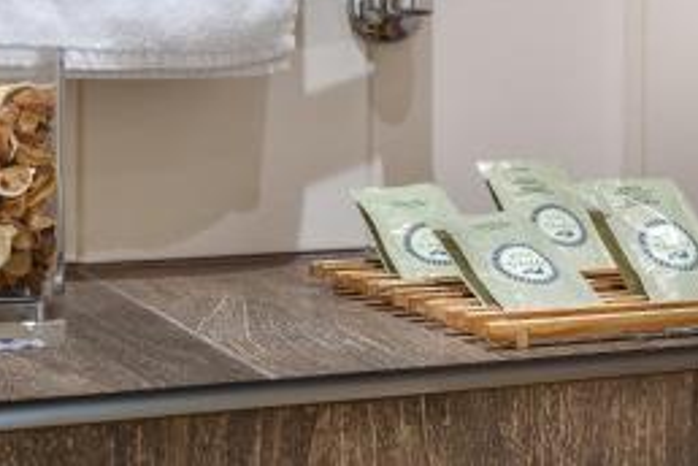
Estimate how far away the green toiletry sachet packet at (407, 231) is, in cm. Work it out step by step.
Edges: (359, 212), (459, 212)
Physical span ≈ 6.2 cm
Apparent span = 459 − 359 = 100 px
Focal length ≈ 1450 px
Distance = focal length × physical span / apparent span = 1450 × 6.2 / 100 = 89.9 cm
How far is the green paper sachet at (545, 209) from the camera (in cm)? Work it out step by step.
Edges: (476, 163), (618, 269)
Physical span ≈ 10.8 cm
Apparent span = √((618 − 476)² + (269 − 163)²) = 177 px
Distance = focal length × physical span / apparent span = 1450 × 10.8 / 177 = 88.5 cm
